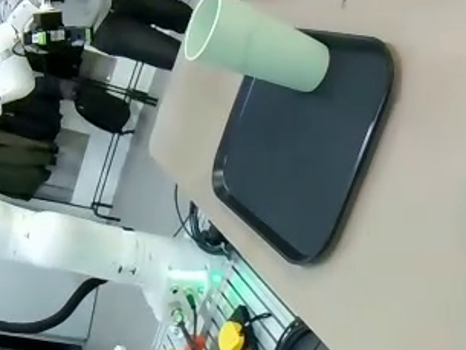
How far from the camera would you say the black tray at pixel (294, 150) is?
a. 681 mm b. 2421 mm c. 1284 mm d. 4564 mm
a
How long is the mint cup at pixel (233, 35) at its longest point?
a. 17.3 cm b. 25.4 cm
a
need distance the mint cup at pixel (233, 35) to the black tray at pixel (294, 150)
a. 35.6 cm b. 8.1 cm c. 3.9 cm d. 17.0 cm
d
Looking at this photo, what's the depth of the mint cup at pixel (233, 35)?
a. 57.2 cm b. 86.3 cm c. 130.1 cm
a
